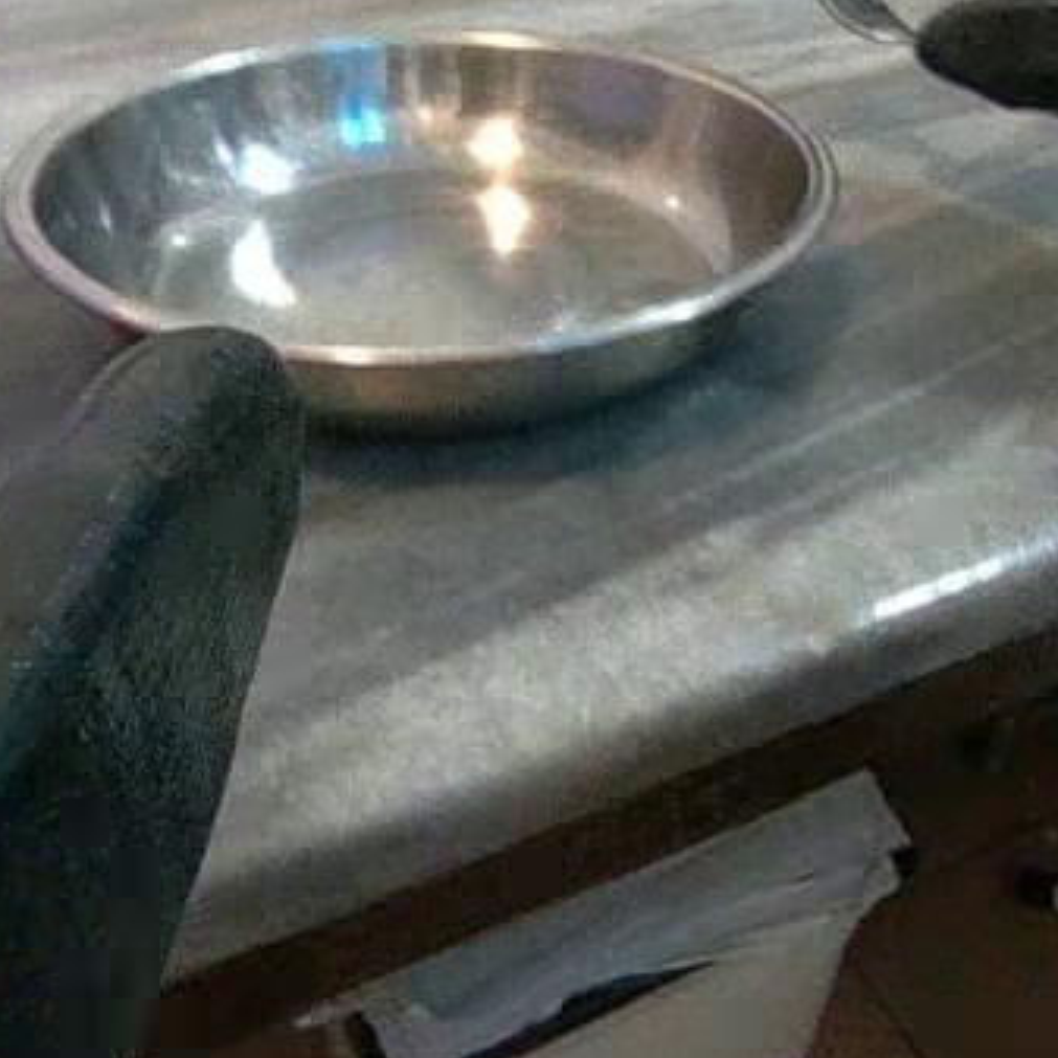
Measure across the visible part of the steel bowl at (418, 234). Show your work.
Physical size ~ 14.1 cm
Edges: (25, 252), (824, 217)
Size in the image = sqrt((824 - 25)**2 + (252 - 217)**2) = 800 px
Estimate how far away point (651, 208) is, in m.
0.293
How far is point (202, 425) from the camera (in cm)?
8.3
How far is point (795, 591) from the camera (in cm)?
19.4
